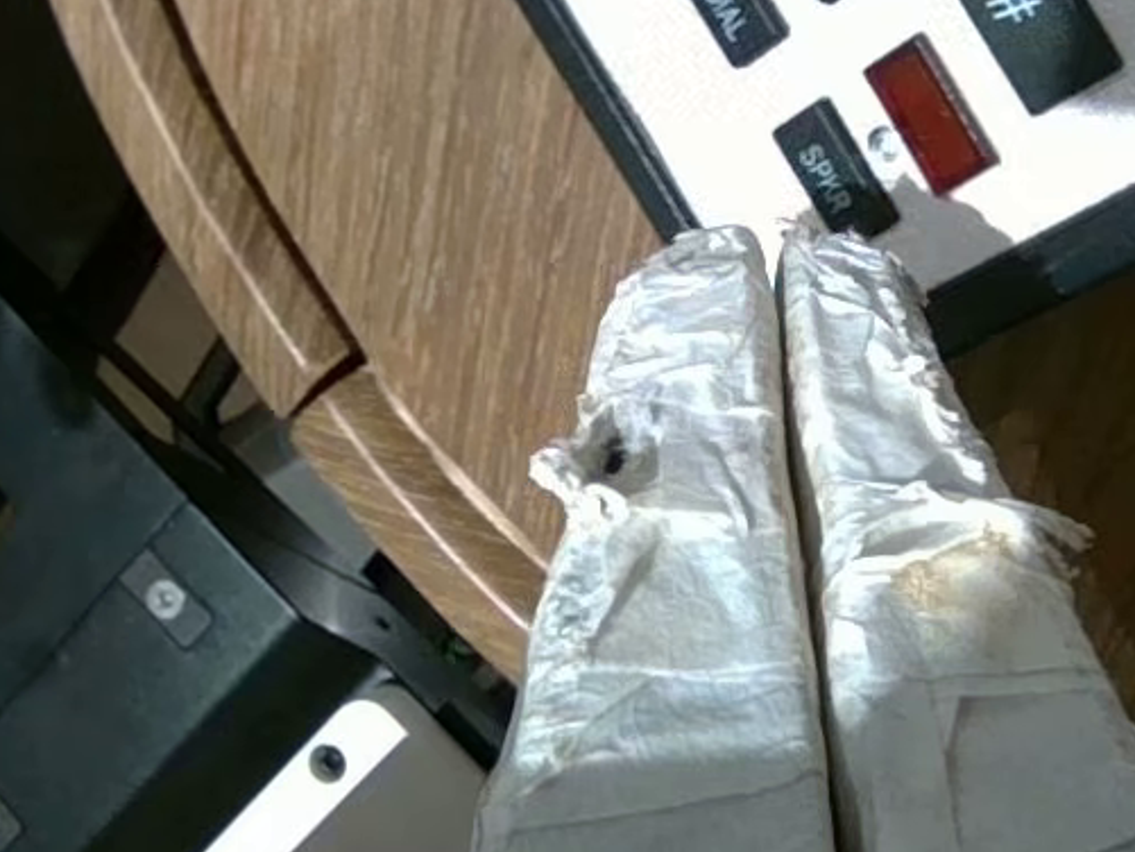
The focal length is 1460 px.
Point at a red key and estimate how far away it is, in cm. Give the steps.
Position in the image: (932, 114)
Edges: (891, 52), (967, 180)
Size in the image = sqrt((967 - 891)**2 + (180 - 52)**2) = 149 px
True size ~ 1.5 cm
Distance from the camera = focal length * true size / size in the image = 1460 * 1.5 / 149 = 14.7 cm
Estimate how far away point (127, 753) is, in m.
0.43
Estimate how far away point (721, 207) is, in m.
0.16
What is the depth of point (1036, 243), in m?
0.14
